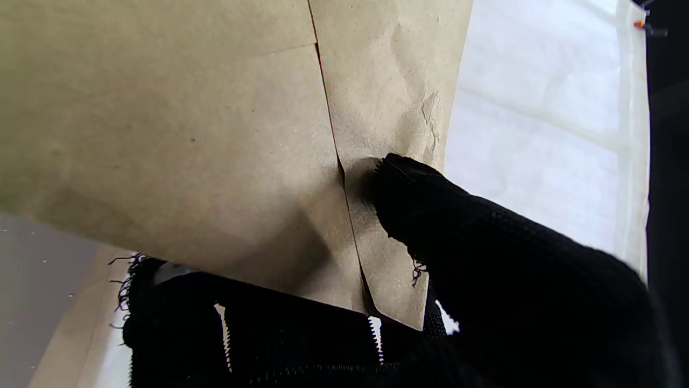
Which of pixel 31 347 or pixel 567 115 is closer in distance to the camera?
pixel 31 347

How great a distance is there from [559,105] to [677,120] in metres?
0.425

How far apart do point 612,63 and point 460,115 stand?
565 millimetres

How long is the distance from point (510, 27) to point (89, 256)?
39.87 inches

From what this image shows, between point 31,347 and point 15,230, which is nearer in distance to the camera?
point 15,230

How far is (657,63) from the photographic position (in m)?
0.871

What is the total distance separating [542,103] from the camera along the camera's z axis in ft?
2.367

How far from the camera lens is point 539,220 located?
0.633m

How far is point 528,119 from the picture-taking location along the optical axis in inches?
27.50

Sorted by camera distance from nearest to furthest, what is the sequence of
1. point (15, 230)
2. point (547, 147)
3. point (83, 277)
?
point (15, 230) → point (83, 277) → point (547, 147)

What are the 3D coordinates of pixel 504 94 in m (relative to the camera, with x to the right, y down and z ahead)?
(0.395, -0.239, 0.701)

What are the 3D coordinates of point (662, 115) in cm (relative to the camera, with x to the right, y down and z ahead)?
(91.7, -22.3, 81.5)

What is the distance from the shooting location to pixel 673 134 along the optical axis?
2.631ft

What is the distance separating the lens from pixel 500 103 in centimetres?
69.2

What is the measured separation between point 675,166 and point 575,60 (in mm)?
390

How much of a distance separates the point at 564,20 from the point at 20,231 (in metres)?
1.206

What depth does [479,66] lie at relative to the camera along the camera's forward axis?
70.6 centimetres

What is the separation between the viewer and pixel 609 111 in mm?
768

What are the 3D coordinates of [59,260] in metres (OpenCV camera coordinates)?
(-0.321, 0.076, 0.332)

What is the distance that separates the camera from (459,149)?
0.632 metres

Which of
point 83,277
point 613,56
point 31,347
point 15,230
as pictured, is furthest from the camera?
point 613,56

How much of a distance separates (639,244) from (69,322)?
112.4 cm

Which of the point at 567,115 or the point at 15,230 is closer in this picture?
the point at 15,230
